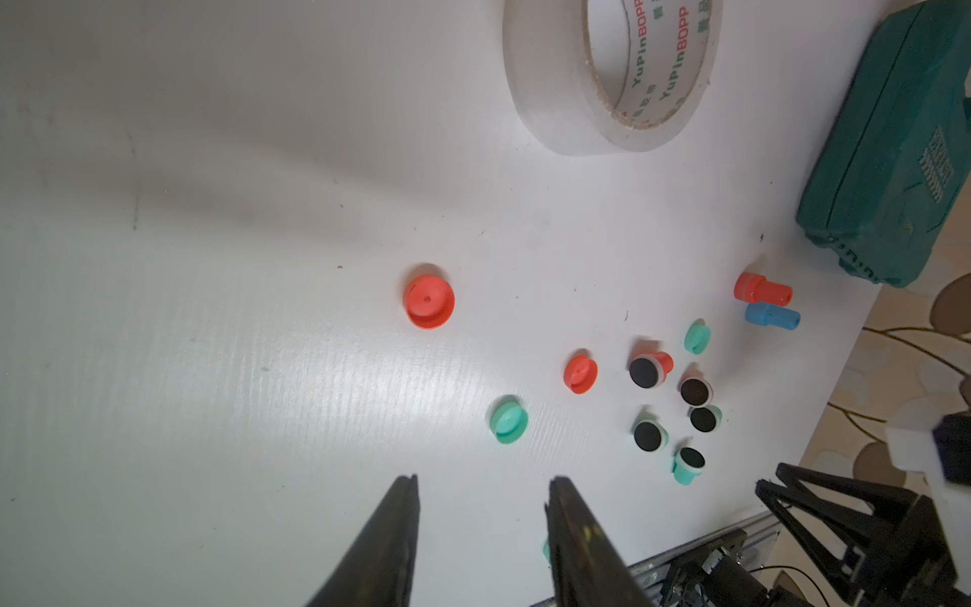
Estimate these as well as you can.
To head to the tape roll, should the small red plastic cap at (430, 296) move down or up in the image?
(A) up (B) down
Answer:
A
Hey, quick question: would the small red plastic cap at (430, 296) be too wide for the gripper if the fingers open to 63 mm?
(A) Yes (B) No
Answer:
B
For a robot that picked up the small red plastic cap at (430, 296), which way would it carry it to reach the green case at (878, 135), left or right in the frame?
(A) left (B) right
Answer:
B
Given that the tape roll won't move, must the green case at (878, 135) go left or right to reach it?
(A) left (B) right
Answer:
A
